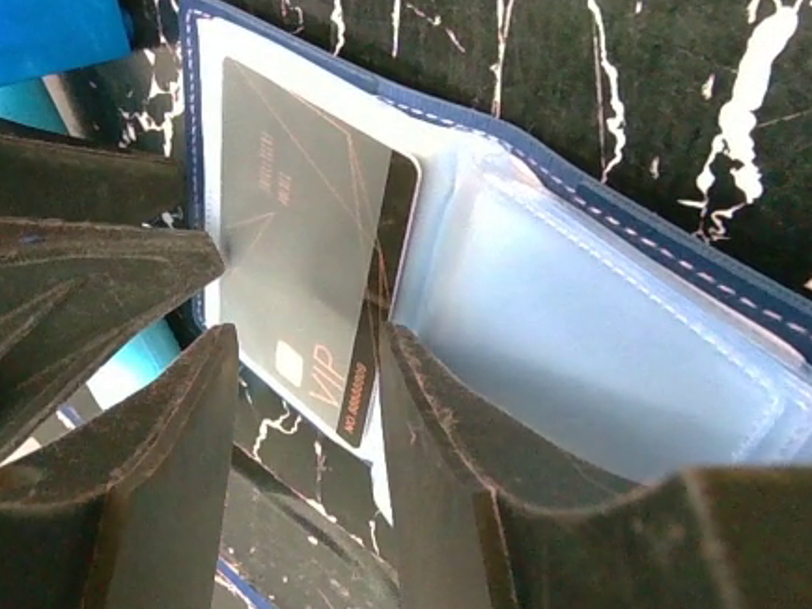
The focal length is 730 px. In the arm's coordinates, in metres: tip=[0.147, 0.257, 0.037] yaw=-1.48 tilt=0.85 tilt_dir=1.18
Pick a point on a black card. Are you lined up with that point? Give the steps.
Black card: pixel (316, 193)
Where the gripper would land if lowered vertically: (355, 315)
Offset right in the image ≈ -0.011 m
Offset up in the image ≈ 0.025 m
Image right, in the arm's axes = (cos(yaw), sin(yaw)) = (cos(-1.48), sin(-1.48)) = (0.091, -0.996)
Image up, in the arm's axes = (-sin(yaw), cos(yaw)) = (0.996, 0.091)
Move = offset right × image right + offset up × image up = -0.011 × (0.091, -0.996) + 0.025 × (0.996, 0.091) = (0.024, 0.013) m
New position = tip + move = (0.147, 0.257) + (0.024, 0.013) = (0.171, 0.270) m
Length of the move = √(0.024² + 0.013²) = 0.027 m
Lined up (within 0.02 m)? 0.027 ≥ 0.02, so no
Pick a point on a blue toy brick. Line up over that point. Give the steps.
Blue toy brick: pixel (21, 6)
Where the gripper would land if lowered vertically: (355, 315)
Offset right in the image ≈ -0.088 m
Offset up in the image ≈ 0.055 m
Image right, in the arm's axes = (cos(yaw), sin(yaw)) = (cos(-1.48), sin(-1.48)) = (0.091, -0.996)
Image up, in the arm's axes = (-sin(yaw), cos(yaw)) = (0.996, 0.091)
Move = offset right × image right + offset up × image up = -0.088 × (0.091, -0.996) + 0.055 × (0.996, 0.091) = (0.047, 0.093) m
New position = tip + move = (0.147, 0.257) + (0.047, 0.093) = (0.194, 0.350) m
Length of the move = √(0.047² + 0.093²) = 0.104 m
Lined up before moving (within 0.02 m)? 0.104 ≥ 0.02, so no
